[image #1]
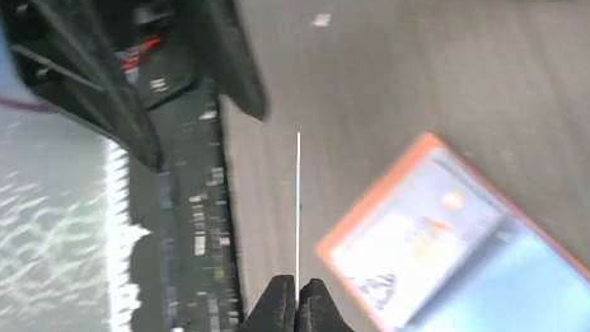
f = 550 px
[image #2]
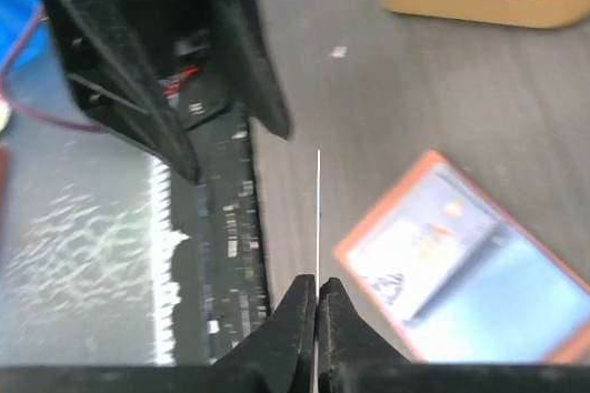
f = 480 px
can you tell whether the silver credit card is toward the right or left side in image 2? right
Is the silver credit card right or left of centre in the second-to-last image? right
